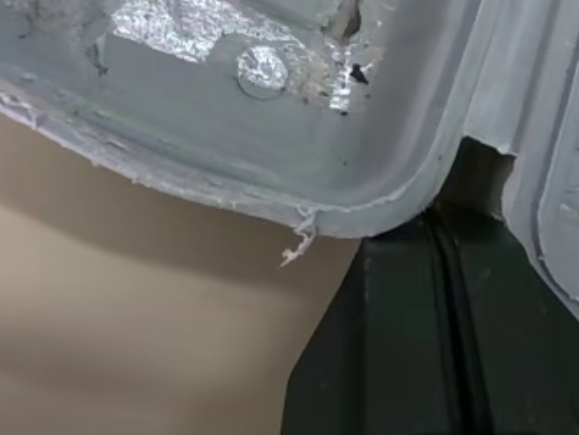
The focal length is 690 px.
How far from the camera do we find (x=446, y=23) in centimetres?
9.4

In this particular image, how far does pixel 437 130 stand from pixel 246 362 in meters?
0.044

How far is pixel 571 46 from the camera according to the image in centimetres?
9.2

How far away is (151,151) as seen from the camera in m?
0.077

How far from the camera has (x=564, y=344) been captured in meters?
0.066

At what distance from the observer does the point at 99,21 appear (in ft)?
0.305

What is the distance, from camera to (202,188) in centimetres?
7.9

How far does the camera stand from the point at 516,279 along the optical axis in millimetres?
75

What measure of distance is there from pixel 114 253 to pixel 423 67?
0.166 ft

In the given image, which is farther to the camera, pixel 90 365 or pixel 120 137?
pixel 90 365

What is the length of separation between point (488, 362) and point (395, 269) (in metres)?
0.017

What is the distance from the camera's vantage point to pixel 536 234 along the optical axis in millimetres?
86

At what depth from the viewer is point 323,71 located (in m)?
0.100

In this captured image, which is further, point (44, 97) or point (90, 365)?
point (90, 365)

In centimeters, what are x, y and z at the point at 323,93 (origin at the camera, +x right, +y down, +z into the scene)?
(0.5, -1.8, 10.0)

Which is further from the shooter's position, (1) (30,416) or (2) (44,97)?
(1) (30,416)

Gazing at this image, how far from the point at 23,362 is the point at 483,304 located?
0.204 ft

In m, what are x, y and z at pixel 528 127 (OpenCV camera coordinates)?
(0.032, -0.012, 0.089)

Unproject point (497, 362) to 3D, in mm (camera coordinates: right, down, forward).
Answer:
(19, 14, 63)

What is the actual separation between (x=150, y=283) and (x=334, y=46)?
43mm

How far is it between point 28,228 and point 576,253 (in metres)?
0.074
